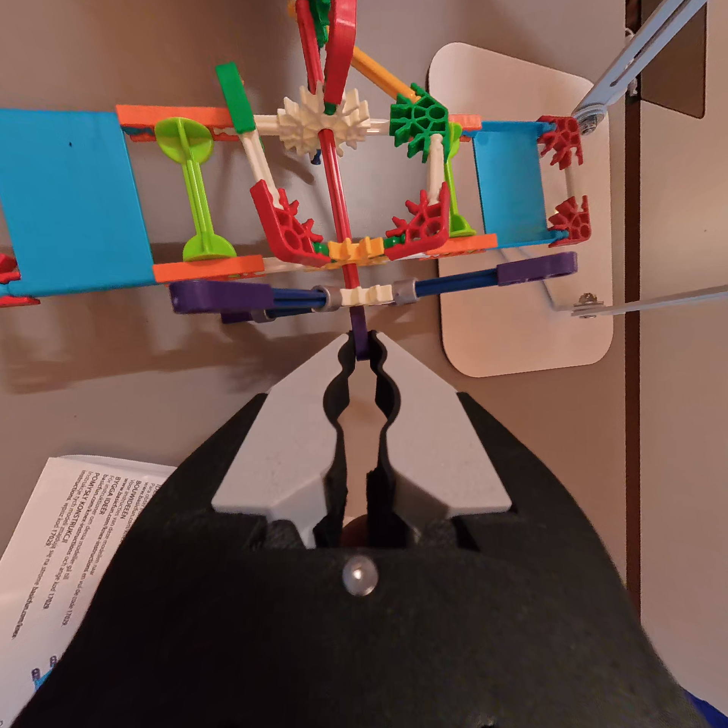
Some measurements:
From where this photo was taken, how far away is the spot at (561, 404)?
9.9 inches.
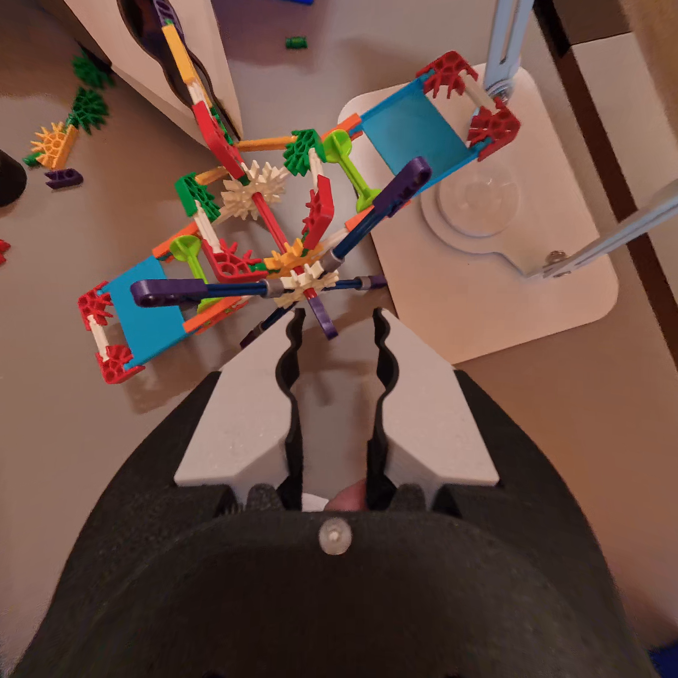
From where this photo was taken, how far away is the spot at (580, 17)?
9.7 inches.
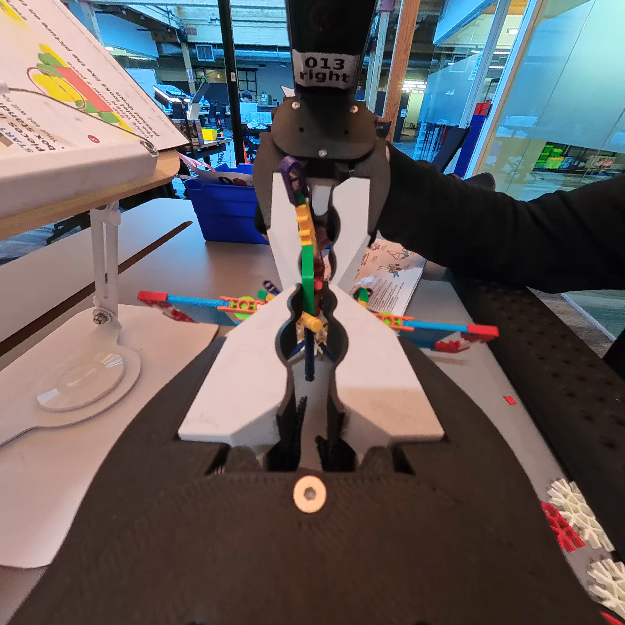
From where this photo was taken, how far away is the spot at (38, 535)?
6.0 inches.
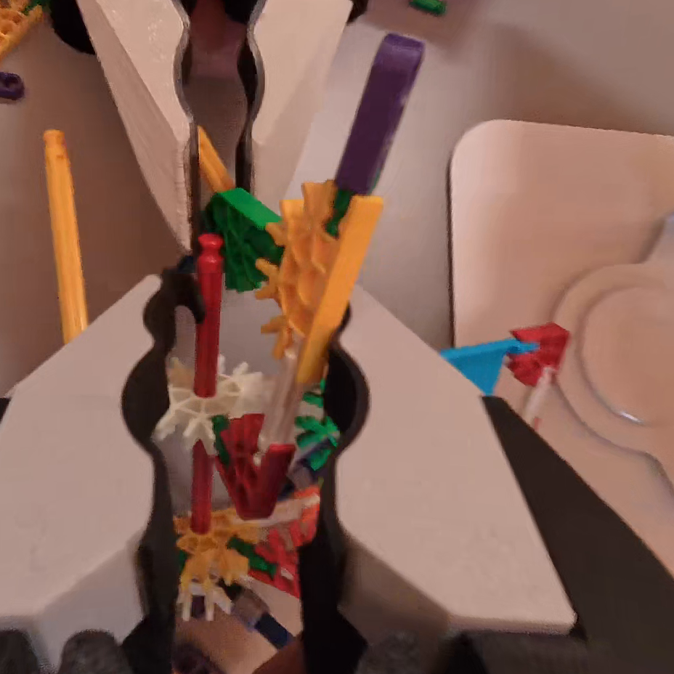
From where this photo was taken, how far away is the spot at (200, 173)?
5.3 inches.
